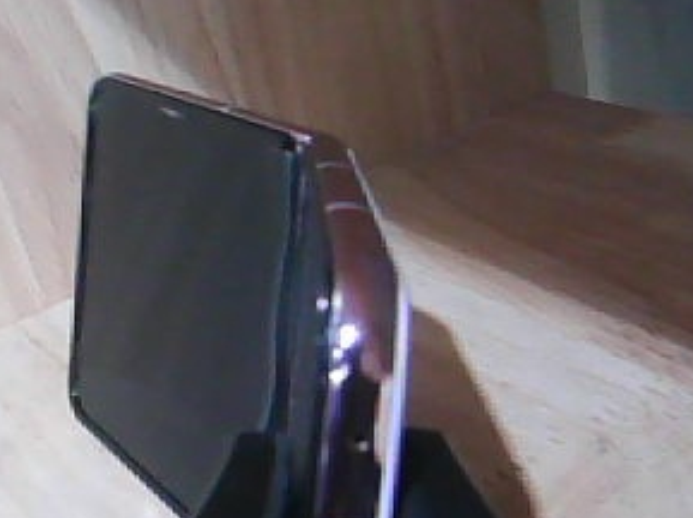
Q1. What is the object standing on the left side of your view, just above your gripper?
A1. It looks like a smartphone.

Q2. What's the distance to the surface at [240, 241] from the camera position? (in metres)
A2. approx. 0.189 m

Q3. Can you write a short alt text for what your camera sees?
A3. A dark-screened device with a shiny metallic edge stands tilted among pale wooden surfaces.

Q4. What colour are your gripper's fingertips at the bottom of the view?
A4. Black

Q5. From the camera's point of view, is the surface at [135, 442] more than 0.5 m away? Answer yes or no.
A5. no

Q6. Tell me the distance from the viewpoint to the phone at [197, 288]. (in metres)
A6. approx. 0.205 m

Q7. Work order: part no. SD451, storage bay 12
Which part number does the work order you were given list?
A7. SD451

